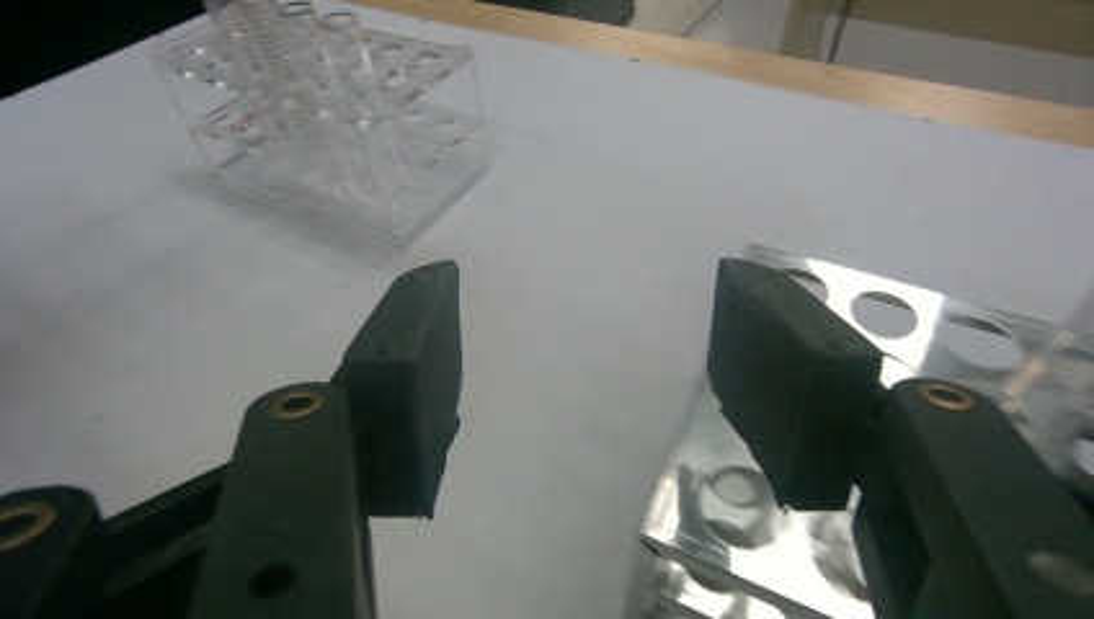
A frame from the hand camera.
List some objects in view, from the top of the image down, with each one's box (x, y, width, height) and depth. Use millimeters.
- clear plastic test tube rack: [152, 0, 336, 245], 254 mm
- clear test tube: [279, 3, 64, 180], 258 mm
- clear test tube: [323, 13, 74, 191], 251 mm

